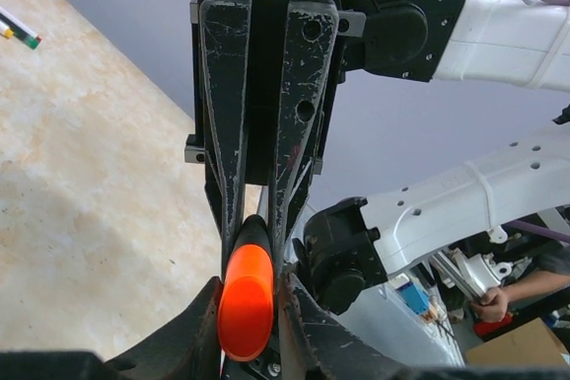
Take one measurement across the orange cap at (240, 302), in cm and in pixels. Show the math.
Real size ≈ 1.4 cm
Edge pixels: (220, 302), (272, 302)
Size in pixels = 272 - 220 = 52 px
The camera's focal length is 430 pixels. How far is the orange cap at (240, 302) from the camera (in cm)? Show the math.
Distance = focal length * real size / size in pixels = 430 * 1.4 / 52 = 11.6 cm
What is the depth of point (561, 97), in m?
0.620
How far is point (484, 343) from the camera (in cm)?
353.6
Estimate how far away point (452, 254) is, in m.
1.272
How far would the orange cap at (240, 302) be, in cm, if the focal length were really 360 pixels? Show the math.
Distance = focal length * real size / size in pixels = 360 * 1.4 / 52 = 9.7 cm
